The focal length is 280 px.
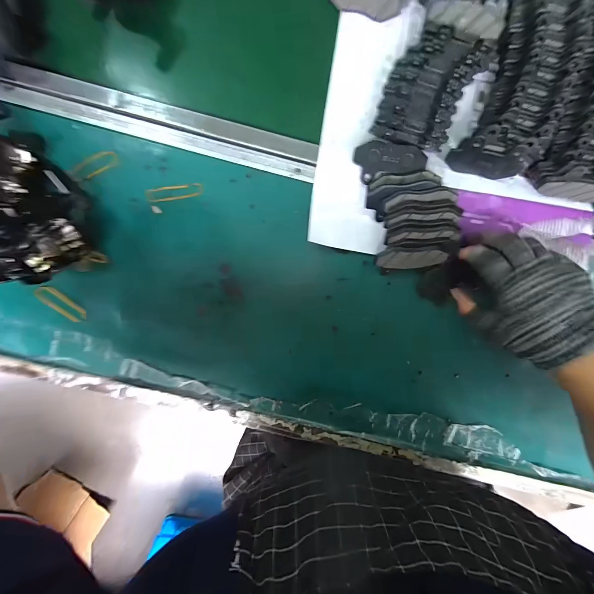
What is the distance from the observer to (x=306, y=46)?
0.977 feet

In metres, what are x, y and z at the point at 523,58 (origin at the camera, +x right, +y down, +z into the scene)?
(0.214, -0.226, 0.267)

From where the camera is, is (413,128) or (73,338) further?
(73,338)

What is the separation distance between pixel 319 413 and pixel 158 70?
1.350 feet

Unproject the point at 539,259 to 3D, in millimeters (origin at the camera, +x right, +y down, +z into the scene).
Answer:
(213, -33, 248)

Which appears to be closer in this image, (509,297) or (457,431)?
(509,297)

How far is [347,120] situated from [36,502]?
59.91 inches

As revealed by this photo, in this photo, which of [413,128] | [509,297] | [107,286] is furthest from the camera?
[107,286]

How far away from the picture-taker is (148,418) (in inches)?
51.80

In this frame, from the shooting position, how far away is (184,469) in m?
1.376

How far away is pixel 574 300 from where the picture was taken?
0.774ft

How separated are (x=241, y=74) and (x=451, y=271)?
0.310m

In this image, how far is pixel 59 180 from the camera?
0.270 metres

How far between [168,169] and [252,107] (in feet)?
0.368

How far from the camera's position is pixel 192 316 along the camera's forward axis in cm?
31.3

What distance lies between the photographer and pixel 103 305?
309 mm

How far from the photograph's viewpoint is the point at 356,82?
299 millimetres

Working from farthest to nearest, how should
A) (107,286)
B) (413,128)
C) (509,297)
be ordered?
(107,286) > (413,128) > (509,297)

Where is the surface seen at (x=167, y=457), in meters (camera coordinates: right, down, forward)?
(-0.610, 0.760, 1.332)

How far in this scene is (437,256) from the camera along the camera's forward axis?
28.3 cm

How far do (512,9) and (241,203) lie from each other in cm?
32.6

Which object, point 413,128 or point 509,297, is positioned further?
point 413,128

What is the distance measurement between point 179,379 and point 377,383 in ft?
0.739
